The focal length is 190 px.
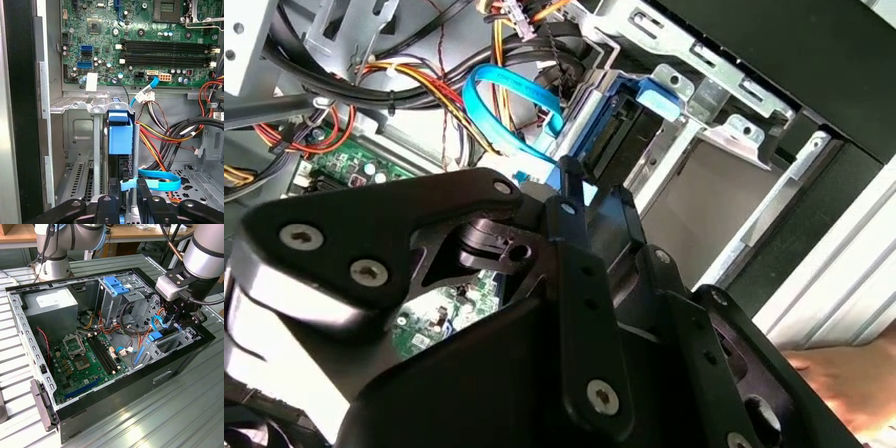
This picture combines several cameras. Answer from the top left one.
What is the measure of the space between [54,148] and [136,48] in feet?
0.63

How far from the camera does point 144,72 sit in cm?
29.4

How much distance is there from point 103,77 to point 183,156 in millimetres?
208

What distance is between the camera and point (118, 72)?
0.29m

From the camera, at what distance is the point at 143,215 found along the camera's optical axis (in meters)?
0.12

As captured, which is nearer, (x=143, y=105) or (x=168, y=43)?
(x=168, y=43)

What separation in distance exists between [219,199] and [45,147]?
9.34 inches

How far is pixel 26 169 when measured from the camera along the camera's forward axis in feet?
0.49

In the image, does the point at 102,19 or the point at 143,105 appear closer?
the point at 102,19

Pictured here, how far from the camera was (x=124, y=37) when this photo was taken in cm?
28.6

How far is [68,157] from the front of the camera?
0.33 m

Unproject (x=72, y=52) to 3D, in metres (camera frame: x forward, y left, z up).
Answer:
(0.286, 0.061, 0.091)

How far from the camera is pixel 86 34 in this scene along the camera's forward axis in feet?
0.93

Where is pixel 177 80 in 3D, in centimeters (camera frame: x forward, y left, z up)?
(29.9, -10.7, 5.1)

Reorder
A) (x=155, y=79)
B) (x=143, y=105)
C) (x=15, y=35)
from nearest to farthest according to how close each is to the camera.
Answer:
(x=15, y=35), (x=155, y=79), (x=143, y=105)

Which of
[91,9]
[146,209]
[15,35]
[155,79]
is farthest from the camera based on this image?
[91,9]

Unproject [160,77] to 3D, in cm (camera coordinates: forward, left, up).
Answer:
(28.7, -7.6, 5.4)

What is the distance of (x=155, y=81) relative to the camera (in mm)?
252

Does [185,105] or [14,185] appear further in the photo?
[185,105]

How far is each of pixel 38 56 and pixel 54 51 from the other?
12.0cm

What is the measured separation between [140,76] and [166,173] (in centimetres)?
14.7

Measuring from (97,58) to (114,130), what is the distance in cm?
15.7

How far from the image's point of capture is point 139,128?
0.18 metres
